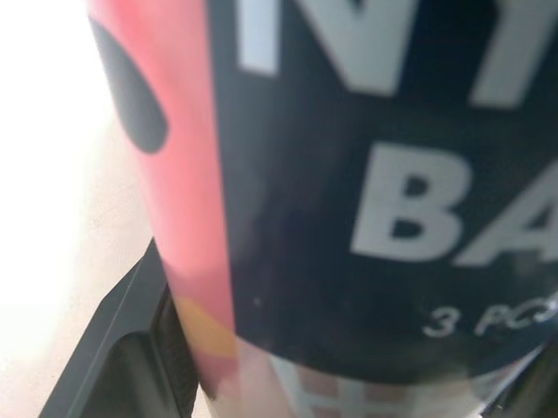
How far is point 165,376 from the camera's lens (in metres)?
0.069

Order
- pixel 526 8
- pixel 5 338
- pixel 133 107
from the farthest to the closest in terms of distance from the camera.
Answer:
1. pixel 5 338
2. pixel 133 107
3. pixel 526 8

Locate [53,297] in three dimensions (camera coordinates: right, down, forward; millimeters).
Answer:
(-75, 30, 123)

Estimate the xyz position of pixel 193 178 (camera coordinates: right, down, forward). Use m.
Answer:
(-0.014, -0.005, 0.059)

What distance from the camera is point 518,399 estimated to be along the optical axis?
0.236 feet

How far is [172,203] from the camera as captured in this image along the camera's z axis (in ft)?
0.216

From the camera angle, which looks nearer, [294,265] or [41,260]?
[294,265]

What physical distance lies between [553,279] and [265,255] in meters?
0.048

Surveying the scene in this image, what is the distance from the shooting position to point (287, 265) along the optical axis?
62 mm

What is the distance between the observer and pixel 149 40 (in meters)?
0.049

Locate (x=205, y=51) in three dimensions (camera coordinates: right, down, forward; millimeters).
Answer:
(-10, -20, 47)

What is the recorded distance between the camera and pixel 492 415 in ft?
0.231

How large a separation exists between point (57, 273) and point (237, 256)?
92mm

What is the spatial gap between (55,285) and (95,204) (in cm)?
3.0

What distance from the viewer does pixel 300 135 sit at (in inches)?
1.95

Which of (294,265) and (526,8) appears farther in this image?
(294,265)

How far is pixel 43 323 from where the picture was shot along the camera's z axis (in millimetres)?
122

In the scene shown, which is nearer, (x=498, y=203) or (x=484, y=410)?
(x=498, y=203)

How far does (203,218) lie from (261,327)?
0.025m

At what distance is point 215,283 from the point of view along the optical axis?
0.233ft

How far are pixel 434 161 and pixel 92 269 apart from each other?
11.5 cm

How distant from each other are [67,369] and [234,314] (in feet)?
0.099

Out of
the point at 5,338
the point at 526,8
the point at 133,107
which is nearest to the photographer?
the point at 526,8
